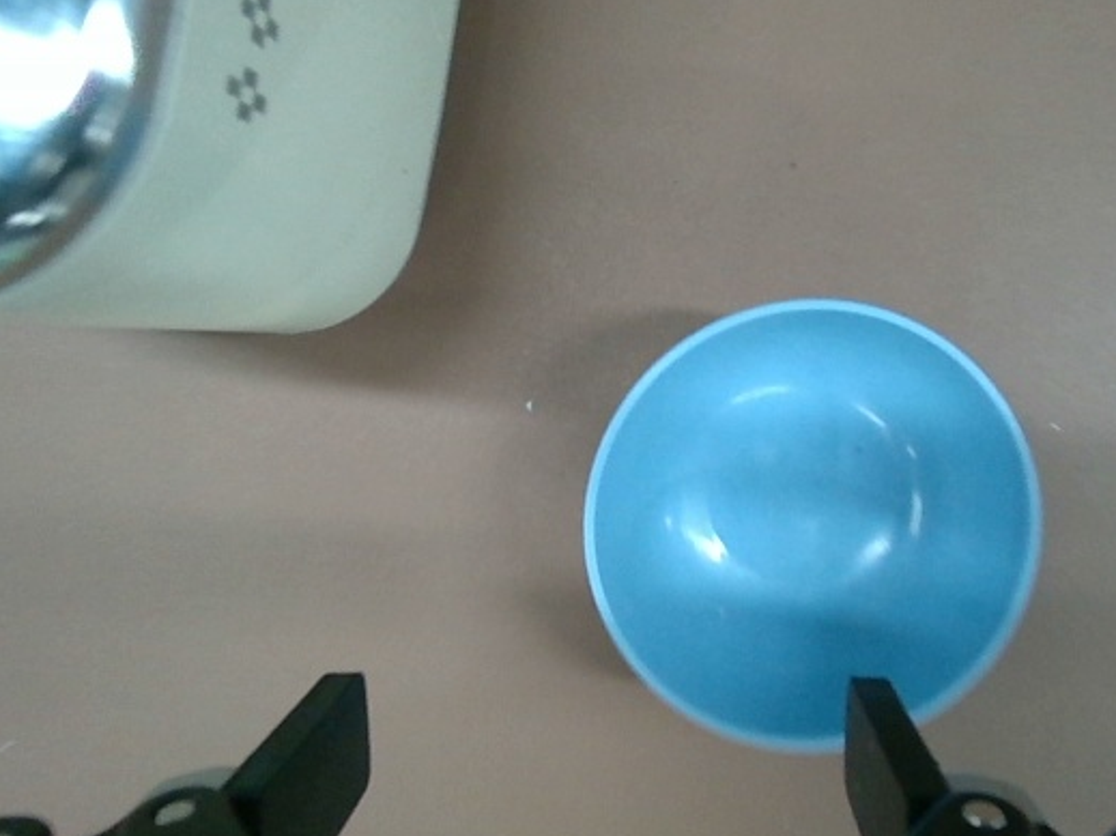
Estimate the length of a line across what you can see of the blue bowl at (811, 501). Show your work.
Physical size ≈ 13.5 cm
Edge pixels: (594, 596), (1028, 451)
Apparent size = √((1028 - 594)² + (596 - 451)²) = 458 px
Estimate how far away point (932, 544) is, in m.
0.277
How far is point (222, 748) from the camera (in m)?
0.301
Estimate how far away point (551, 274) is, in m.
0.290
